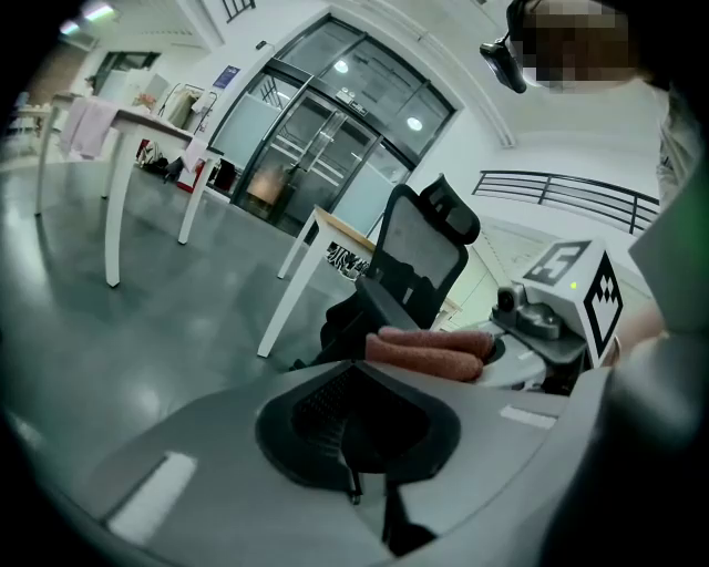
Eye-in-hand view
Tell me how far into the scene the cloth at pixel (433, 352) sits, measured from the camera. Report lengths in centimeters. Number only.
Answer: 9.2
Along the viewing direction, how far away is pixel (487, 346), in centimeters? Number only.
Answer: 9.0
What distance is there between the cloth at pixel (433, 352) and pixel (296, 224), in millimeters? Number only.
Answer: 3059
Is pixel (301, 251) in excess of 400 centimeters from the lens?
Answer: no
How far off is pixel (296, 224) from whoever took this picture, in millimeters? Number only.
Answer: 2759
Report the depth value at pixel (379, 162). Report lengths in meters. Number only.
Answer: 2.640
